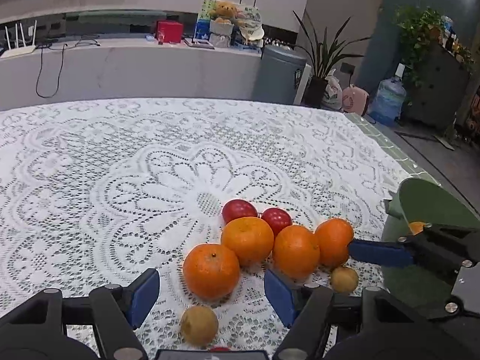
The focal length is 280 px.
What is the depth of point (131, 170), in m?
0.319
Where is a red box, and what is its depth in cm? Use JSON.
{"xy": [171, 29], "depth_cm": 133.9}
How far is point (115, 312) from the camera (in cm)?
8.1
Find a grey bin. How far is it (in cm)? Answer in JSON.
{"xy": [281, 67], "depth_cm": 134.1}
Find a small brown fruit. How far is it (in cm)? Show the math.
Location: (198, 321)
Opposite edges: (180, 326), (218, 326)
Size in the image = 218 - 180 = 38 px
Physical size ≈ 2.5 cm
Depth = focal length × physical size / size in the image = 280 × 2.5 / 38 = 18.4 cm
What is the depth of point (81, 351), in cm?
5.7
